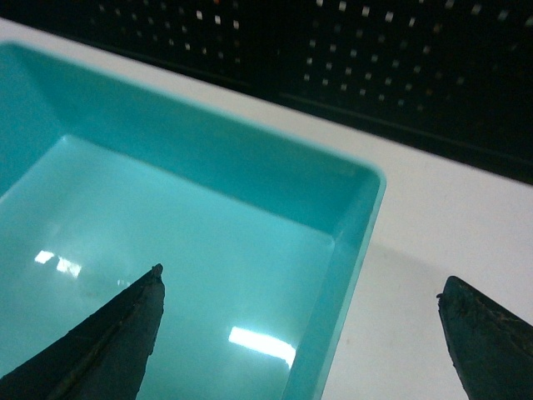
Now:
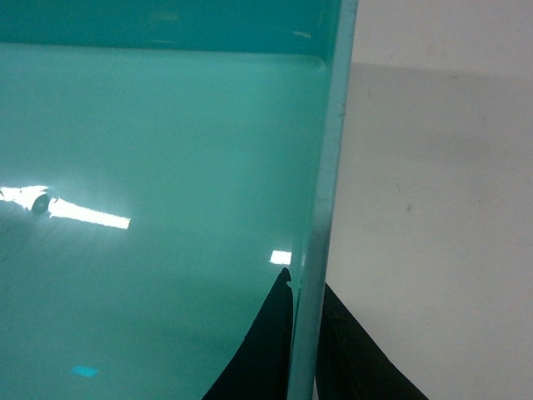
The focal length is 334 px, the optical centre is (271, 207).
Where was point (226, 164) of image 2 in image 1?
[245, 304]
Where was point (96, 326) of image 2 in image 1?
out of view
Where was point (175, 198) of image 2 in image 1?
[207, 323]
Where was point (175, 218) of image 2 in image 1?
[205, 338]
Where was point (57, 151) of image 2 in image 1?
[126, 273]
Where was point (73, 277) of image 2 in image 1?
hidden
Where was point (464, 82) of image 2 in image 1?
[400, 271]
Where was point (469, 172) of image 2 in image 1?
[397, 334]
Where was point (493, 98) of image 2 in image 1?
[416, 286]
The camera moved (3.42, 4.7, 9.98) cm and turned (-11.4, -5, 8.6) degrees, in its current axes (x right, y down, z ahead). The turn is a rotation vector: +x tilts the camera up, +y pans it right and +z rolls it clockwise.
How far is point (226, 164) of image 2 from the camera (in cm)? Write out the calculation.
Same point in image 1: (245, 304)
Lens distortion: small
Corrected for the turn = (245, 304) rotated by (11.4, 5, -8.6) degrees = (284, 236)
Parallax in y = 236 - 164 = 72 px
Pixels from centre = 236 - 207 = 29 px
Depth = (focal length * move down - pixels from centre * move ahead) / parallax = (334 * 4.7 - 29 * 9.98) / 72 = (1569.8 - 289.42) / 72 = 1280.38 / 72 = 17.8 cm
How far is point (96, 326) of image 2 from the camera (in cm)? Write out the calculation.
Same point in image 1: out of view, so can't triangulate
Depth ≈ 16.5 cm
